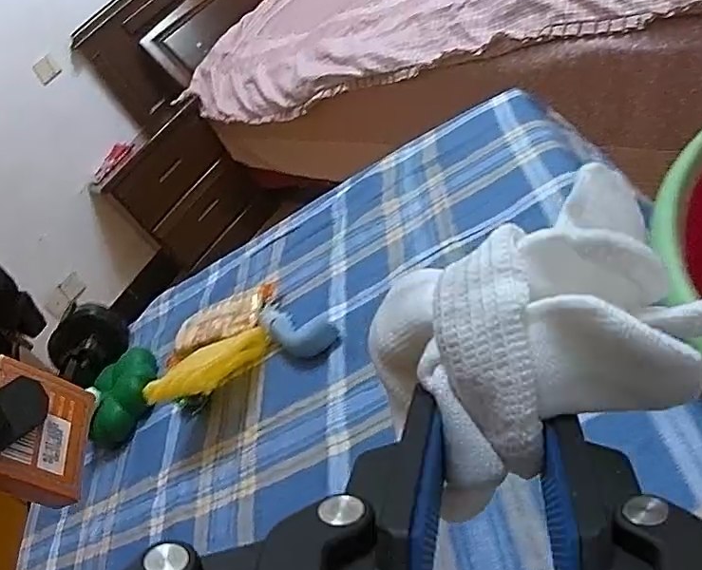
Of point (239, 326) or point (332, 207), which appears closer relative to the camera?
point (239, 326)

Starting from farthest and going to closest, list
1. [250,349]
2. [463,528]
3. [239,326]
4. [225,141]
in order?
[225,141], [239,326], [250,349], [463,528]

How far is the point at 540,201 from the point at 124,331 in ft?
1.347

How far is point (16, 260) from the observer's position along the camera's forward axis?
194.4cm

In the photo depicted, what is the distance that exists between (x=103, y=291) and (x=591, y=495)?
2.318 metres

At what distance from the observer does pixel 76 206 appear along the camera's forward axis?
204.5cm

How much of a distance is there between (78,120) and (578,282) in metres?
2.258

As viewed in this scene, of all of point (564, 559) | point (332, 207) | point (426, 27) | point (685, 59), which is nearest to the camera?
point (564, 559)

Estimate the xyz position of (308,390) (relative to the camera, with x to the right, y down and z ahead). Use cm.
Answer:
(-2.7, 6.2, 34.3)

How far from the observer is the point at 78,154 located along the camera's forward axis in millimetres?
2016

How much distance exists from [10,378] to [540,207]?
0.284 meters

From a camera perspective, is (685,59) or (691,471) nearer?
(691,471)

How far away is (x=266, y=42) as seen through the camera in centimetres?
172.3

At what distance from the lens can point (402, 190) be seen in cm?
43.6

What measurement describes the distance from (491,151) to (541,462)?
332mm

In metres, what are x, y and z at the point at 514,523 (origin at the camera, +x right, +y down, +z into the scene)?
(0.059, 0.093, 0.204)

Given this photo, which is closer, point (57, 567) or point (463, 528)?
point (463, 528)

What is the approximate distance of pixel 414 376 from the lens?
12.6cm

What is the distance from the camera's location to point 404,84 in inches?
40.49

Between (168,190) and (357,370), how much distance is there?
171.9cm

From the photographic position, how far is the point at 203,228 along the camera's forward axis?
197.9 cm

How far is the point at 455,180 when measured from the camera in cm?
40.0

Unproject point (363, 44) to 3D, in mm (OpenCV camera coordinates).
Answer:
(10, -500, 1152)
